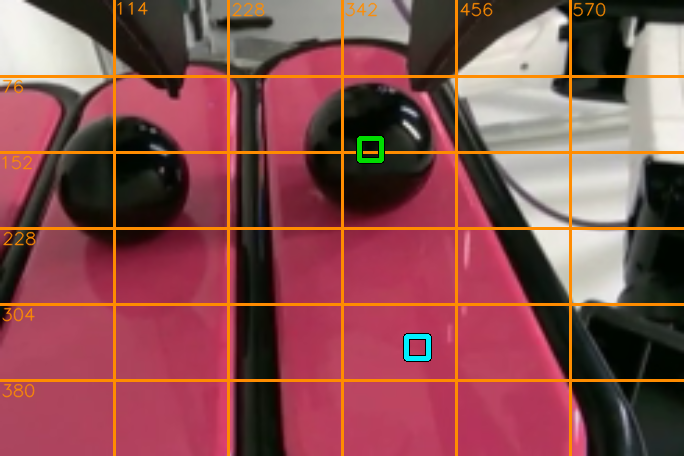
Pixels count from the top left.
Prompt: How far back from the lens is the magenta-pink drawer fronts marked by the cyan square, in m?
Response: 0.128 meters

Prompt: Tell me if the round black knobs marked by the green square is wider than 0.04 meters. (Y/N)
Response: N

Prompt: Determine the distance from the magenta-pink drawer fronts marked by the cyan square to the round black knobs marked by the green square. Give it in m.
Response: 0.046 meters

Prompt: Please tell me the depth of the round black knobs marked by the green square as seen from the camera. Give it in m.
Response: 0.154 meters

